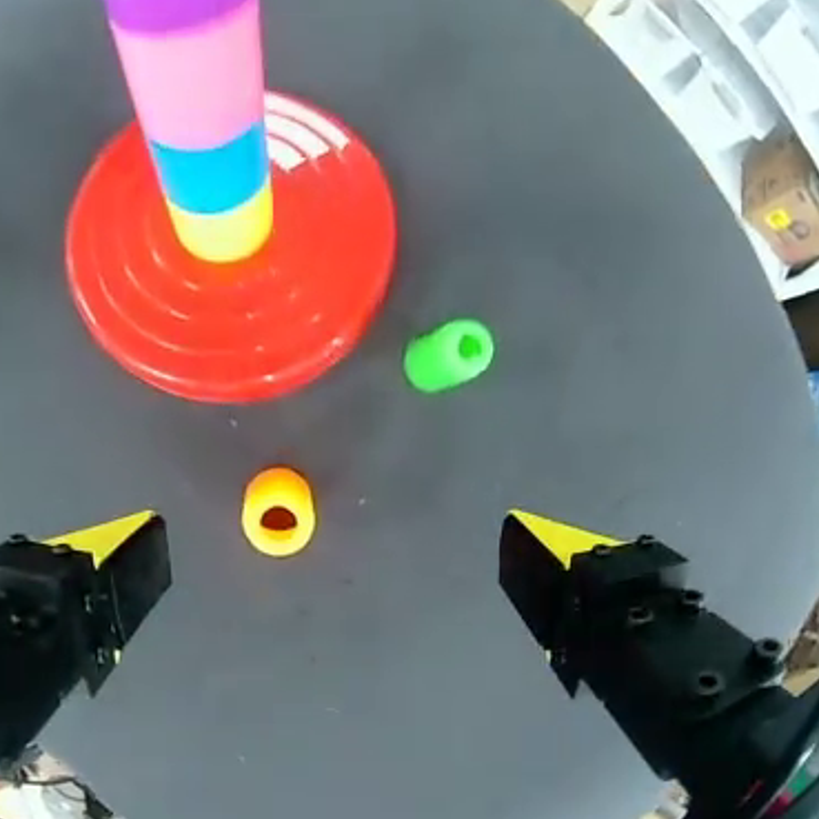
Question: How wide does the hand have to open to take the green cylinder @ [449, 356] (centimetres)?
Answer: about 2.5 cm

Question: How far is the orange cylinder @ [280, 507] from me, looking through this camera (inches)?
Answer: about 6.9 in

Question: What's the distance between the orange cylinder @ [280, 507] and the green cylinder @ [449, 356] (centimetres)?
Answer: about 9.0 cm

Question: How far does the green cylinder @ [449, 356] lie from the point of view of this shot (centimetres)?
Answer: about 18.6 cm

